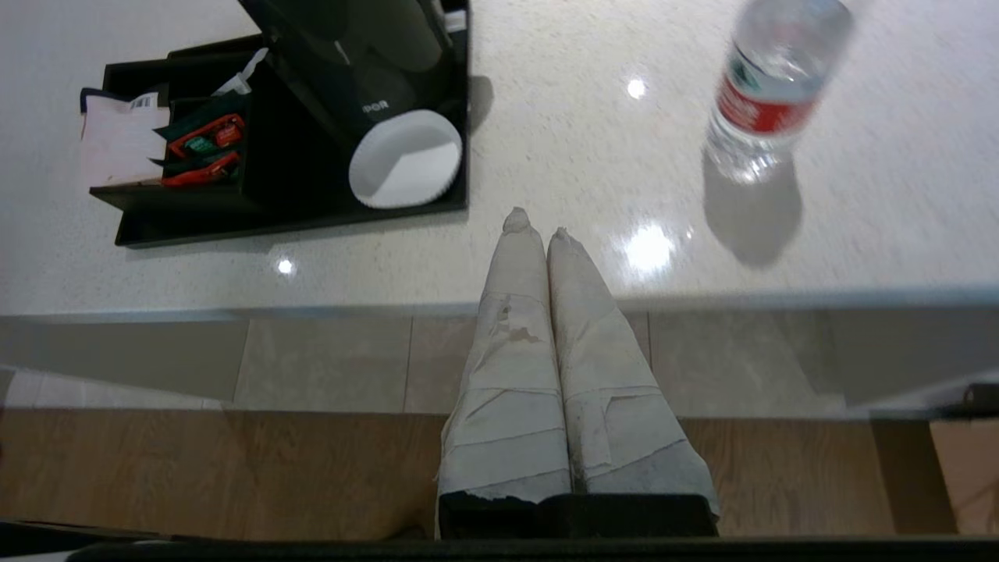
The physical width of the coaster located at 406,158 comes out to 11 cm.
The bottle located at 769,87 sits 29 cm from the camera.
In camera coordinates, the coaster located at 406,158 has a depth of 45 cm.
